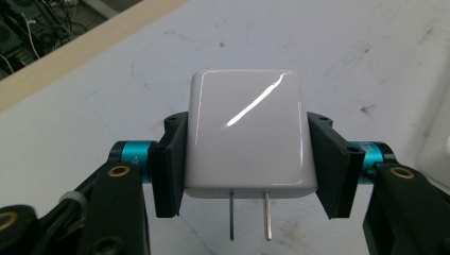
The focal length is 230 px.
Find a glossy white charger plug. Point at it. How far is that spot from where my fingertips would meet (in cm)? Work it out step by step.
Where the fingertips would meet: pixel (244, 142), depth ≈ 11.4 cm
Glossy white charger plug: pixel (251, 160), depth ≈ 8.9 cm
Forward = object depth - fingertip depth = 8.9 - 11.4 = -2.5 cm
Right of the fingertips ≈ 0.0 cm
Down from the fingertips ≈ 0.5 cm
Straight-line distance = √(forward² + right² + down²) = √((-2.5)² + 0.0² + 0.5²) = 2.5 cm
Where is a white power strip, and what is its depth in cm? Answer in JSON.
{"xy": [435, 155], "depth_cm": 15.5}
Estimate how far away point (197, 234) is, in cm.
16.0
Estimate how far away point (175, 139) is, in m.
0.08
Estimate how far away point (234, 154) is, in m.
0.09
